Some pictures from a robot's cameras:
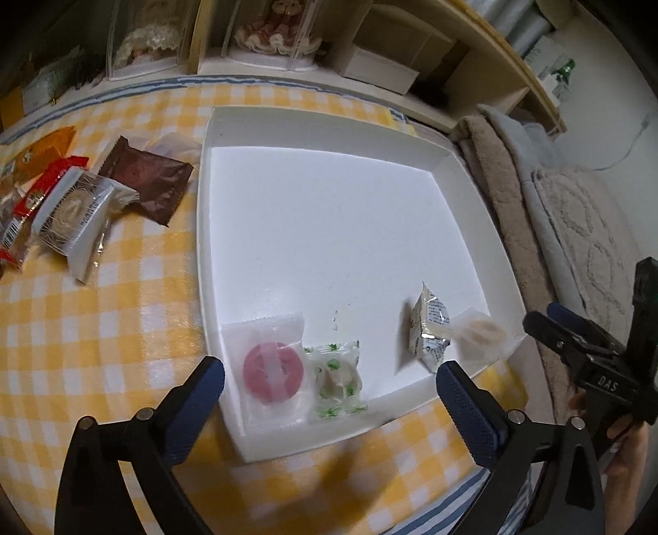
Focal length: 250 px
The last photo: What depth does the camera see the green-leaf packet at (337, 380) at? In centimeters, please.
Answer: around 18.3 centimeters
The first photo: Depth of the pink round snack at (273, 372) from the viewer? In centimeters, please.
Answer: around 17.1 centimeters
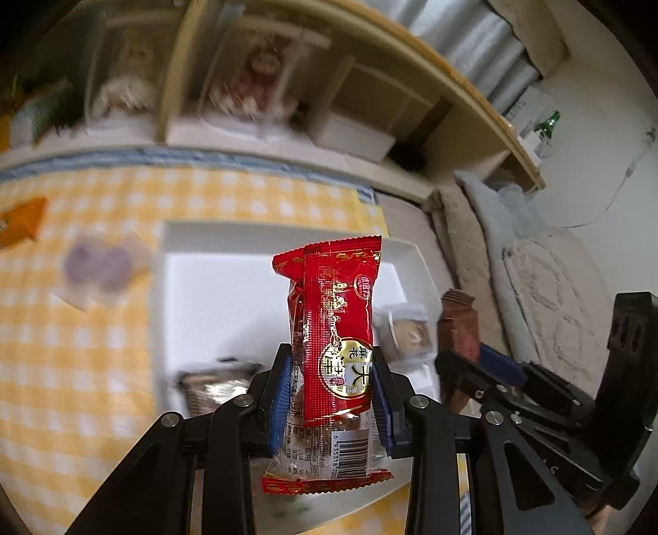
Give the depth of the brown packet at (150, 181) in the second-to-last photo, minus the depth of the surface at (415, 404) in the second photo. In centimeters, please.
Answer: 9.1 centimeters
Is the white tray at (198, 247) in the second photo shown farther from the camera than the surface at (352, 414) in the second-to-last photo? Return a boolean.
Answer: true
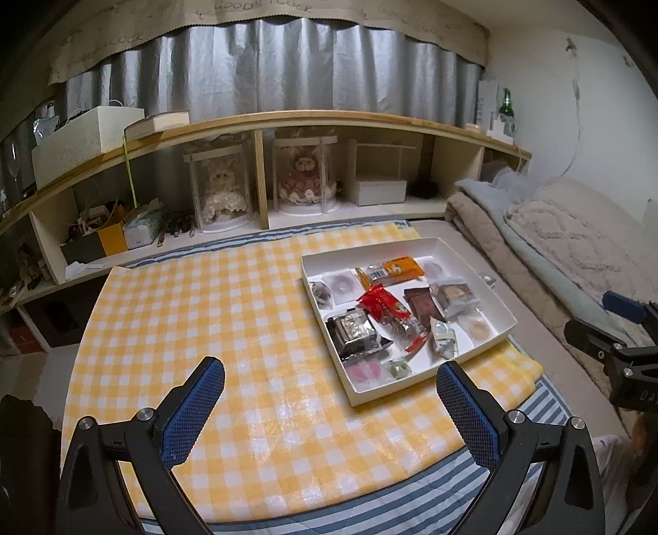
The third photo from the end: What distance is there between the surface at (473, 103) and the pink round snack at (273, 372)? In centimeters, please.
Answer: around 78.2 centimeters
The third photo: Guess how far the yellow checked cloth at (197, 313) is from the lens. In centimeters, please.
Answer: around 37.9 centimeters
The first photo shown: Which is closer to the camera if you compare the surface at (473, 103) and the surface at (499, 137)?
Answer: the surface at (499, 137)
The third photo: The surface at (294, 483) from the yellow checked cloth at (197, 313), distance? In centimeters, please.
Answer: around 28.9 centimeters
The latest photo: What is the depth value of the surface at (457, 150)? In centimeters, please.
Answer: around 75.9 centimeters
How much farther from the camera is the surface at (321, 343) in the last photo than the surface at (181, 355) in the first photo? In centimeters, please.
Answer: 20.0 centimeters
